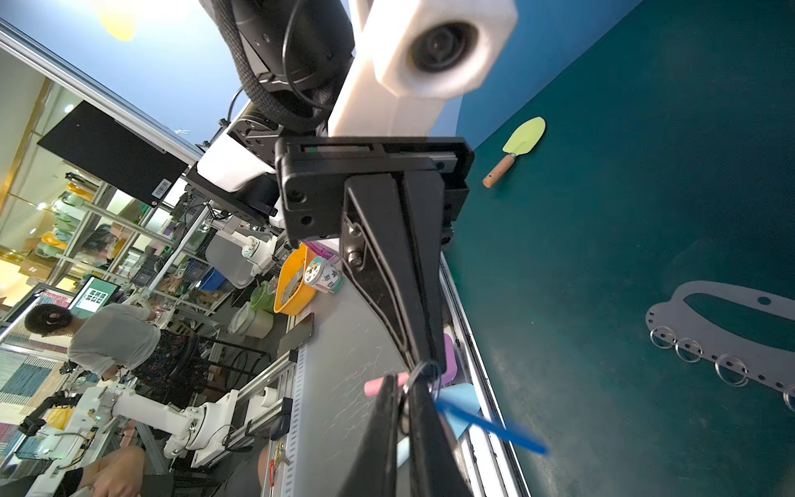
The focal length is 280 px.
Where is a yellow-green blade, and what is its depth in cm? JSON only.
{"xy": [526, 137], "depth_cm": 61.3}
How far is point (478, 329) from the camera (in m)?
0.473
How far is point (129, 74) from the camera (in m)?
0.566
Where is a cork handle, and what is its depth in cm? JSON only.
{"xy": [506, 162], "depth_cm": 59.3}
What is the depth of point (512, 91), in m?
0.681
